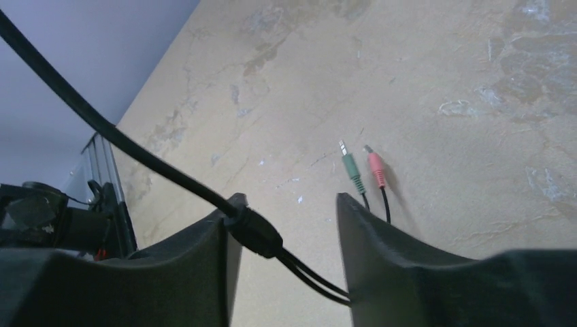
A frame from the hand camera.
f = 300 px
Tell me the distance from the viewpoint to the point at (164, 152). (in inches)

18.3 in

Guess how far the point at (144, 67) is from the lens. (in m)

0.624 m

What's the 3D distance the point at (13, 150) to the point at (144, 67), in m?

0.311 m

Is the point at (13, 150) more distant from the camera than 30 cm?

Yep

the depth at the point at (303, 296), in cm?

24.9 cm

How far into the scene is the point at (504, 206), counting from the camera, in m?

0.188 m

